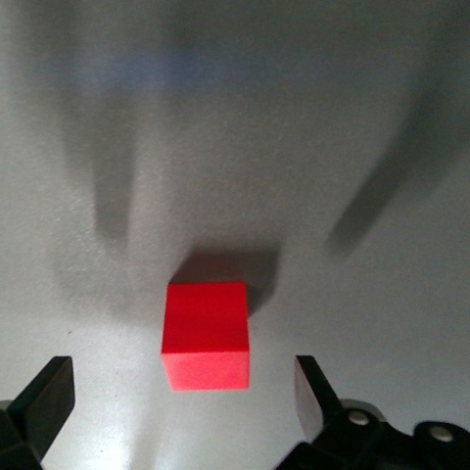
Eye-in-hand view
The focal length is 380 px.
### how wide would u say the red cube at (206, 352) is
3.4 cm

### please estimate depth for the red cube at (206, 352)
14.4 cm

